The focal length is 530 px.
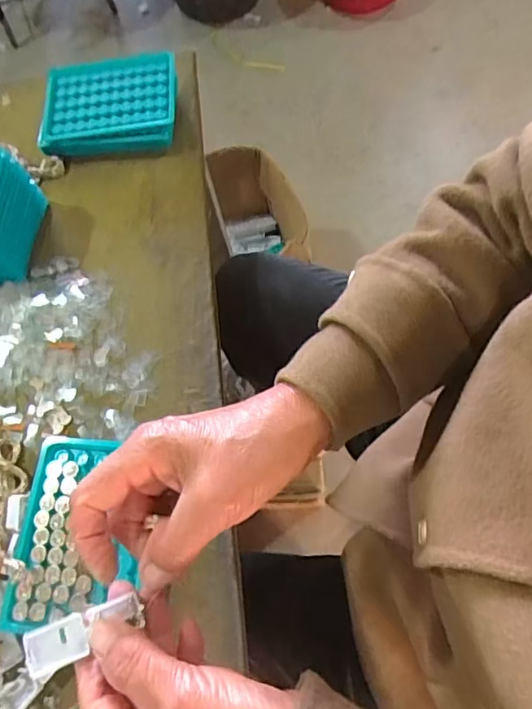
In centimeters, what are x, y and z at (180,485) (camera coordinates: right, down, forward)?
(-4.2, 6.4, 25.8)

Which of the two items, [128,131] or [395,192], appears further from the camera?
[395,192]

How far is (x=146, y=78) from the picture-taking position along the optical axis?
1.683ft

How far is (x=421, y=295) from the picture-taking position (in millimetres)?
288

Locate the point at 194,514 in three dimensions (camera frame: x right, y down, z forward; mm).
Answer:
(-33, 74, 243)

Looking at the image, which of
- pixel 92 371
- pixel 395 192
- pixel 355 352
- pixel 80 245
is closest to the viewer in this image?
pixel 355 352

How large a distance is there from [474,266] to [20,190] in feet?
1.25

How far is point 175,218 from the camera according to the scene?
484 millimetres

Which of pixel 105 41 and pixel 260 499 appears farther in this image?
pixel 105 41

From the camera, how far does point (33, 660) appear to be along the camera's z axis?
247mm

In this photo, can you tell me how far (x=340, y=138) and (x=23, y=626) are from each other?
135.6cm

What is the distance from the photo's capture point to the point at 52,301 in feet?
1.49

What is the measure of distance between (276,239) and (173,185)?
0.69 m

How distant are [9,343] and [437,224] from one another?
1.140 feet

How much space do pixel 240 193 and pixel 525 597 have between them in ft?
3.42

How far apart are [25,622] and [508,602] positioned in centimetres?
29.6

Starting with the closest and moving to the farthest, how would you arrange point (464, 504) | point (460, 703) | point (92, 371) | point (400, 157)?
point (464, 504) < point (460, 703) < point (92, 371) < point (400, 157)

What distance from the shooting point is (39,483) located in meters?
0.38

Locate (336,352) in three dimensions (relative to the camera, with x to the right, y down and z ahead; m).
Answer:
(0.037, -0.001, 0.278)

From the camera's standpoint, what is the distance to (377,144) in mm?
1430

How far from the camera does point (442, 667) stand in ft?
1.14

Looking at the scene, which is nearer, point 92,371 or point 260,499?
point 260,499

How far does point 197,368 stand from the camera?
0.42 meters
